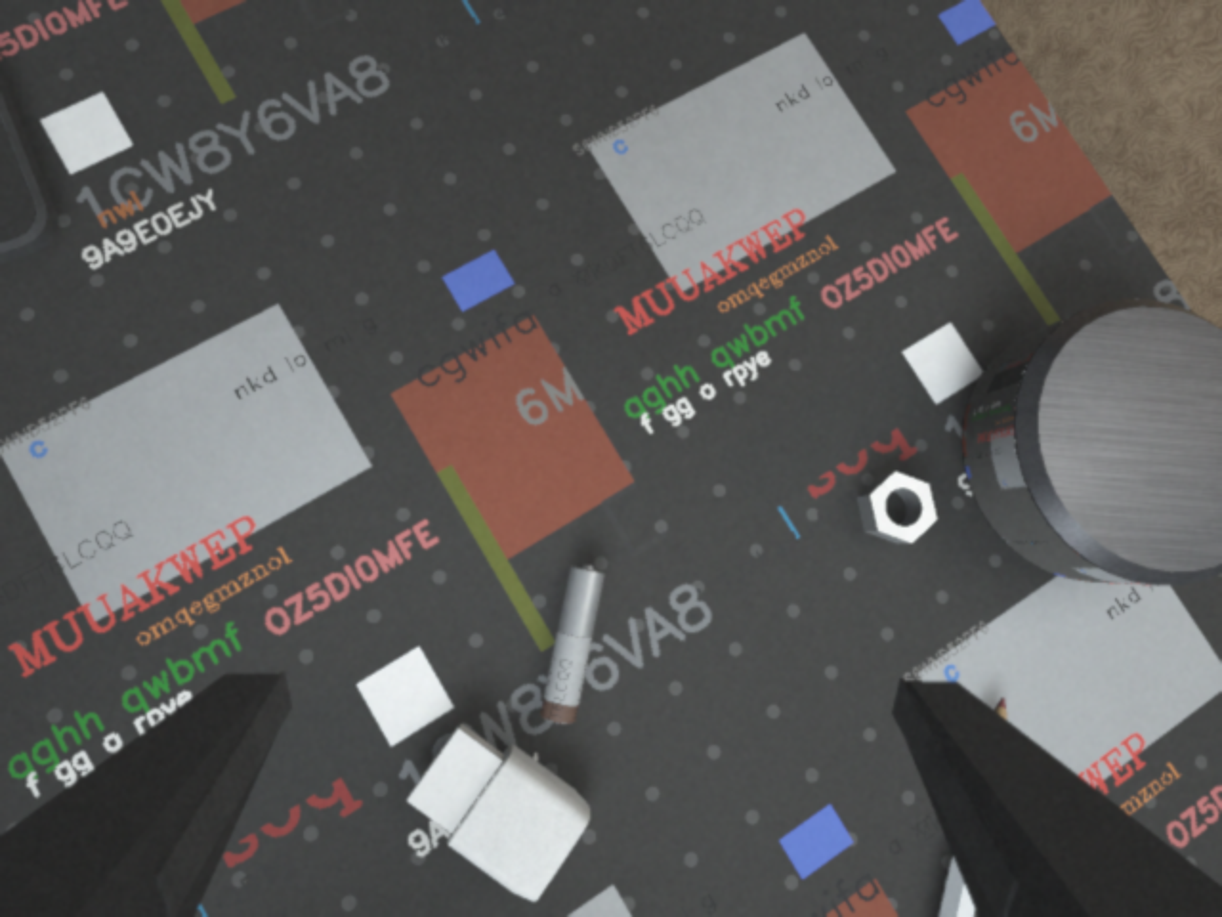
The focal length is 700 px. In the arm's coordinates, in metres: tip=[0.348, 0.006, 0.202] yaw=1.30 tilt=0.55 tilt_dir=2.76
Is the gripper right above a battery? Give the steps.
Battery: pixel (571, 644)
Spot straight below the gripper: (572, 621)
Gap right in the image ≈ 0.000 m
Gap up in the image ≈ -0.006 m
Image right, in the arm's axes = (cos(yaw), sin(yaw)) = (cos(1.30), sin(1.30)) = (0.267, 0.964)
Image up, in the arm's axes = (-sin(yaw), cos(yaw)) = (-0.964, 0.267)
Move = gap right · image right + gap up · image up = 0.000 · (0.267, 0.964) + (-0.006) · (-0.964, 0.267) = (0.006, -0.002) m
New position = tip + move = (0.348, 0.006) + (0.006, -0.002) = (0.354, 0.004) m
Length of the move = √(0.006² + (-0.002)²) = 0.006 m
Lined up (within 0.02 m)? 0.006 < 0.02, so yes
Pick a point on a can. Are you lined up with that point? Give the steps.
Can: pixel (1104, 446)
Spot straight below the gripper: (572, 621)
Gap right in the image ≈ 0.149 m
Gap up in the image ≈ 0.052 m
Image right, in the arm's axes = (cos(yaw), sin(yaw)) = (cos(1.30), sin(1.30)) = (0.267, 0.964)
Image up, in the arm's axes = (-sin(yaw), cos(yaw)) = (-0.964, 0.267)
Move = gap right · image right + gap up · image up = 0.149 · (0.267, 0.964) + 0.052 · (-0.964, 0.267) = (-0.010, 0.158) m
New position = tip + move = (0.348, 0.006) + (-0.010, 0.158) = (0.338, 0.164) m
Length of the move = √((-0.010)² + 0.158²) = 0.158 m
Lined up (within 0.02 m)? 0.158 ≥ 0.02, so no
